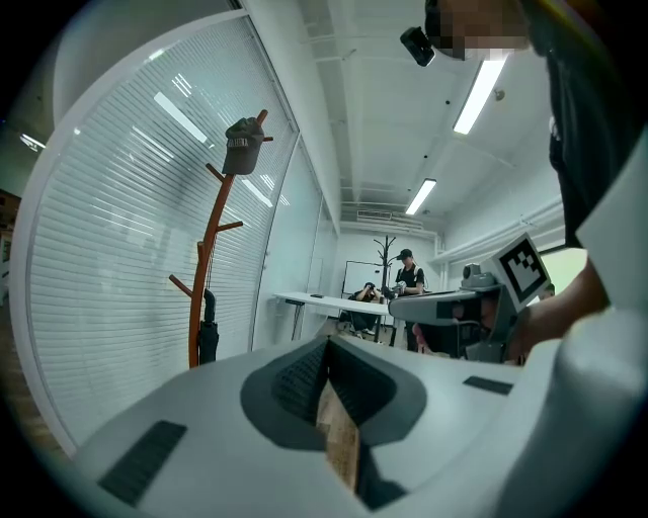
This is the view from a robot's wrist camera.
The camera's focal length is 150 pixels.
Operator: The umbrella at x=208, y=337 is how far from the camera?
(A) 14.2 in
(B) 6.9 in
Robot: A
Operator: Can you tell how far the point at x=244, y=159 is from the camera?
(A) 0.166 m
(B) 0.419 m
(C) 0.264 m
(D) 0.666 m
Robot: B
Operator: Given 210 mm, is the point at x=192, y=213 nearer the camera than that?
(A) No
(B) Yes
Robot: A
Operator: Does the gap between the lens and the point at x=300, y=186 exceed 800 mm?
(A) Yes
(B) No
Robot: A
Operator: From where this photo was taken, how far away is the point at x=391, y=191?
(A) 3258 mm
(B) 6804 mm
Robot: A
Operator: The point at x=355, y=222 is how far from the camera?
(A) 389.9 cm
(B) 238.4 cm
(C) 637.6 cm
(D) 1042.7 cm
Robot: A
